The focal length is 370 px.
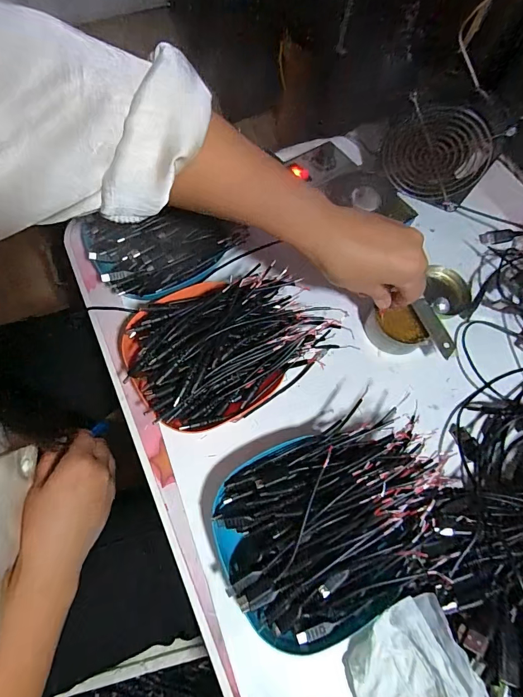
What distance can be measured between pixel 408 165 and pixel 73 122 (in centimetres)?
37.6

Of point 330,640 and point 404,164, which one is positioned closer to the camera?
point 330,640

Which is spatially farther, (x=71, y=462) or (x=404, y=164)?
(x=404, y=164)

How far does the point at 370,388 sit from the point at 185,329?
19.7 centimetres

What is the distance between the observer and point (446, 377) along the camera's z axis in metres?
0.40

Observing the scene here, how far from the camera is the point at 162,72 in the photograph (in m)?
0.22

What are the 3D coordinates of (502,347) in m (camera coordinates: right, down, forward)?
(0.260, -0.002, 0.417)

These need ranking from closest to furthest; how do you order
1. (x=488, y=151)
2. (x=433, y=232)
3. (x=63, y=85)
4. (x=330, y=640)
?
(x=63, y=85)
(x=330, y=640)
(x=488, y=151)
(x=433, y=232)

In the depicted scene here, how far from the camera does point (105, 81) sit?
20.8 cm

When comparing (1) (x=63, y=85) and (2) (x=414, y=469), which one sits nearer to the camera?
(1) (x=63, y=85)

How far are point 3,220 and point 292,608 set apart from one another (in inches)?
13.48

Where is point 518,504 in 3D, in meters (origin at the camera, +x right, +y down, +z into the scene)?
(0.203, 0.124, 0.307)

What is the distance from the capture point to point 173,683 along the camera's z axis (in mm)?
465

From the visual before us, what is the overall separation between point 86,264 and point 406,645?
1.457 ft

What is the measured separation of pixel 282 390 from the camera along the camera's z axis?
1.212 feet

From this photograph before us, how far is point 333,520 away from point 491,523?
0.409 ft

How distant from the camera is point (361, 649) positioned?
28.2 cm

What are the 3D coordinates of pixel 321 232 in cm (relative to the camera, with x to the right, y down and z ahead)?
(4.4, -8.7, 27.9)

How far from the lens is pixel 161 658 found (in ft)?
1.49

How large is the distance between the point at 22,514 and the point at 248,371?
0.22m

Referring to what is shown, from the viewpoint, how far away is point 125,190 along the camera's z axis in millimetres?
243

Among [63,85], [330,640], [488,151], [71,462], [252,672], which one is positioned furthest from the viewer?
[488,151]

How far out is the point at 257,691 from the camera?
360mm
